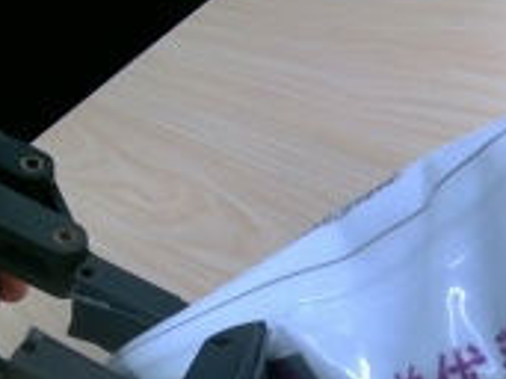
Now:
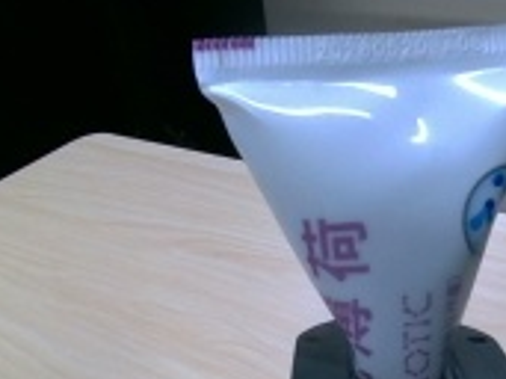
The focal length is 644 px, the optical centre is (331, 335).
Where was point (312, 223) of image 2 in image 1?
moved
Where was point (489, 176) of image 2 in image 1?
moved
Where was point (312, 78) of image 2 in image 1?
moved
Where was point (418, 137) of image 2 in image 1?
moved
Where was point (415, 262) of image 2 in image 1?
moved
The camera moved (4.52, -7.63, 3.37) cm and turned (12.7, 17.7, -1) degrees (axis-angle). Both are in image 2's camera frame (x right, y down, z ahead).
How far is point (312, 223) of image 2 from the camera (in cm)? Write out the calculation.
Match in image 1: it moved, so can't triangulate
Depth by eye ≈ 7.3 cm
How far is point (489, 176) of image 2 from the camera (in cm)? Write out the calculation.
Match in image 1: it moved, so can't triangulate
Depth by eye ≈ 7.0 cm
